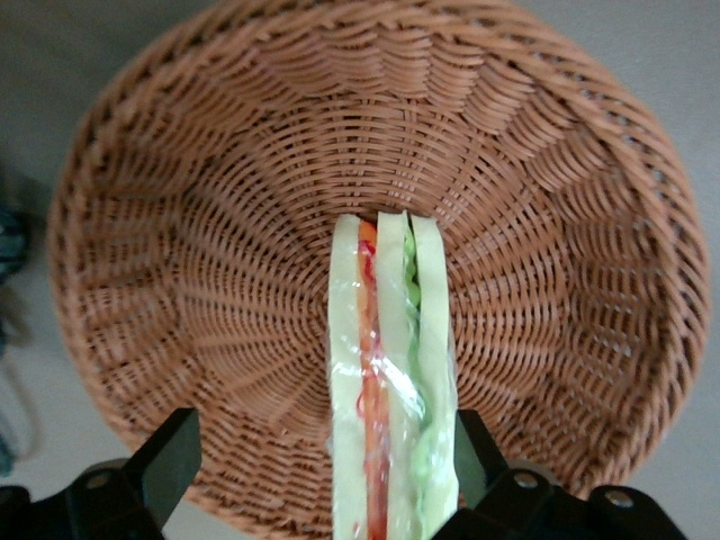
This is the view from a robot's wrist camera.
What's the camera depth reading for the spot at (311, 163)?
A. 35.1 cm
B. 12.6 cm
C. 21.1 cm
C.
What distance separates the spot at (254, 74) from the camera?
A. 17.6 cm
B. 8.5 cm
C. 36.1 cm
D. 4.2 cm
A.
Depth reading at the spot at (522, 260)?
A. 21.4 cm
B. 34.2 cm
A.
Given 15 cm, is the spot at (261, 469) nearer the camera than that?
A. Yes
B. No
B.
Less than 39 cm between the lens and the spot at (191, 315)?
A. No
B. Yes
B.
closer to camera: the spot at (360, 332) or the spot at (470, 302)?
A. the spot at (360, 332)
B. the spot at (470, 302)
A.
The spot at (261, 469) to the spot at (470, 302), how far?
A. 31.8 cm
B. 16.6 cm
B.
